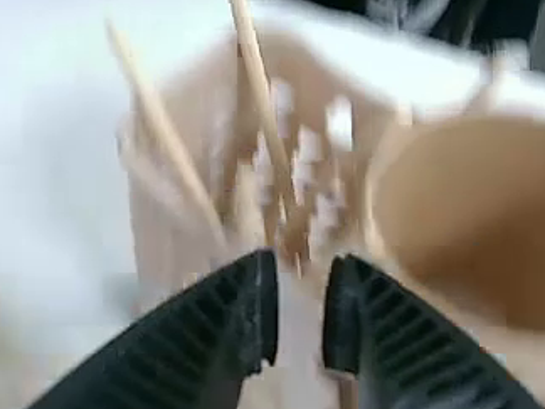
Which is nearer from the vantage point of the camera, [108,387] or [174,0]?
[108,387]

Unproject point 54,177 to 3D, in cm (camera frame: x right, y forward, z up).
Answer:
(-11.6, 41.5, 1.5)

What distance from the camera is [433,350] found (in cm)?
10.8

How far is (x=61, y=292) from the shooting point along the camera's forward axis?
1.220 feet

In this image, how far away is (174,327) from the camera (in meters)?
0.113

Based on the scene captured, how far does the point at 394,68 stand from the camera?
1.530ft

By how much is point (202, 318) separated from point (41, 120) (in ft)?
1.157

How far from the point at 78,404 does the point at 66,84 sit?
387 mm

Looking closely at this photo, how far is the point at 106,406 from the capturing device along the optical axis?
96mm

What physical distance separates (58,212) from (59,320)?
64 mm

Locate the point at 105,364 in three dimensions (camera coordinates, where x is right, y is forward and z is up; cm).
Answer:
(-2.2, 10.4, -2.1)

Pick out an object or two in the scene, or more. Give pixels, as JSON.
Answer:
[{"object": "brown paper cup", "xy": [520, 249]}]

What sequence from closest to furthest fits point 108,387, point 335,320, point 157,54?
point 108,387 → point 335,320 → point 157,54

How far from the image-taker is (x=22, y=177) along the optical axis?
16.30 inches

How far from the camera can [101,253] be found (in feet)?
1.269

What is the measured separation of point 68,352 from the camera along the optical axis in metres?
0.352

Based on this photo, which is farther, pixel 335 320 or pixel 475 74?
pixel 475 74
